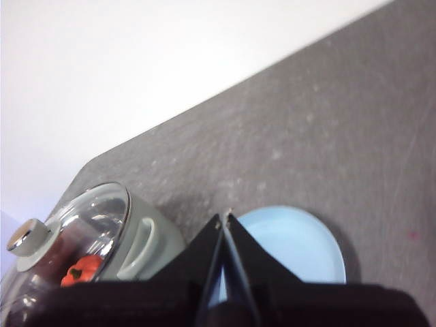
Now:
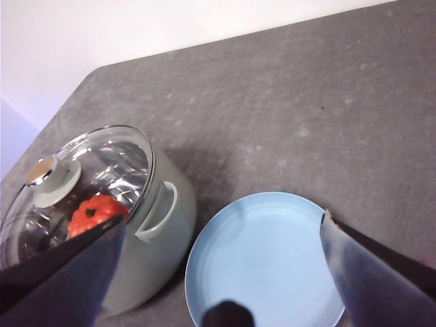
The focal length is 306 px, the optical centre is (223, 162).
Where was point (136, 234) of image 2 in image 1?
[117, 275]
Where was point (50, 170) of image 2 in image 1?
[29, 230]
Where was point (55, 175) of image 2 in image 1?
[34, 235]
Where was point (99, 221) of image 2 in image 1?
[85, 279]
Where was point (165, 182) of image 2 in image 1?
[143, 219]
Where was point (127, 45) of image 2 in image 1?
[112, 132]
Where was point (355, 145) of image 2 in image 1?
[324, 151]
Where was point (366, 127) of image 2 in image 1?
[330, 133]
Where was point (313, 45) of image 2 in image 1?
[271, 85]
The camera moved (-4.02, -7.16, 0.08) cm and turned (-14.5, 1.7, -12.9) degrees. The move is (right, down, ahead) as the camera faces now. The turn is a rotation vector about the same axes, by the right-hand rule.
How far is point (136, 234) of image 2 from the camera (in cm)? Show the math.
Same point in image 1: (117, 275)
Lens distortion: small
Corrected for the turn = (117, 275) rotated by (14.5, -1.7, 12.9) degrees = (99, 168)
Disparity in y = 168 - 234 = -66 px
Pixels from centre = 168 - 162 = 6 px
Depth = (focal length * move down - pixels from centre * move ahead) / disparity = (306 * (-7.16) - 6 * 0.08) / (-66) = (-2190.96 - 0.48) / (-66) = -2191.44 / (-66) = 33.2 cm
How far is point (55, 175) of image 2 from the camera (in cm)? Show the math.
Same point in image 1: (34, 235)
Lens distortion: small
Corrected for the turn = (34, 235) rotated by (14.5, -1.7, 12.9) degrees = (20, 112)
Disparity in y = 112 - 175 = -63 px
Pixels from centre = 112 - 162 = -50 px
Depth = (focal length * move down - pixels from centre * move ahead) / disparity = (306 * (-7.16) - (-50) * 0.08) / (-63) = (-2190.96 - (-4)) / (-63) = -2186.96 / (-63) = 34.7 cm
